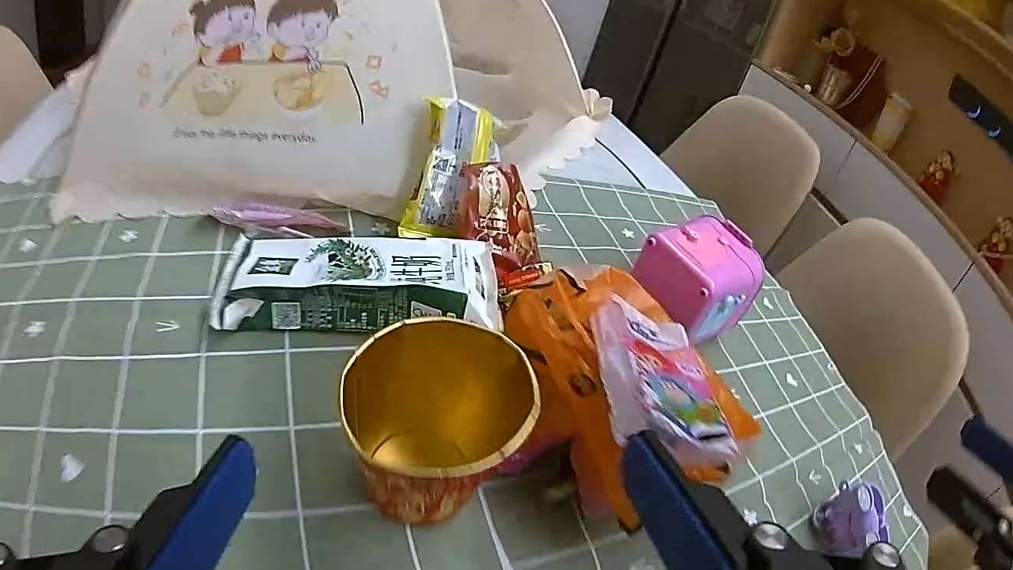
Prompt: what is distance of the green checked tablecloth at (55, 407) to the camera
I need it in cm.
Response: 19.9 cm

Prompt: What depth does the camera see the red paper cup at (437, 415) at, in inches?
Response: 8.9 in

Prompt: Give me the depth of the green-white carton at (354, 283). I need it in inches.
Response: 10.1 in

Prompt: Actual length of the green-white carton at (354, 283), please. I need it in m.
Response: 0.167 m

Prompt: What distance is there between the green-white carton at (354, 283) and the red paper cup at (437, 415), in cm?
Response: 8.6 cm

